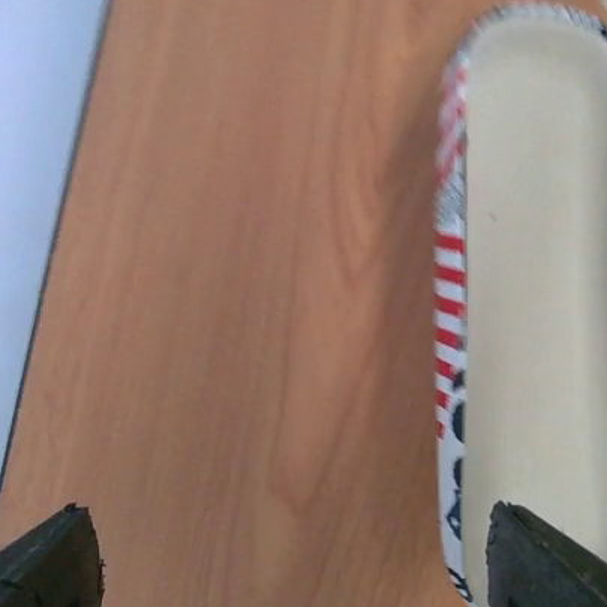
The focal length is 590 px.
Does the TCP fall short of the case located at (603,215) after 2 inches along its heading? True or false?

True.

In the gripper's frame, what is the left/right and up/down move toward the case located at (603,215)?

Right by 9.1 centimeters, up by 3.0 centimeters.

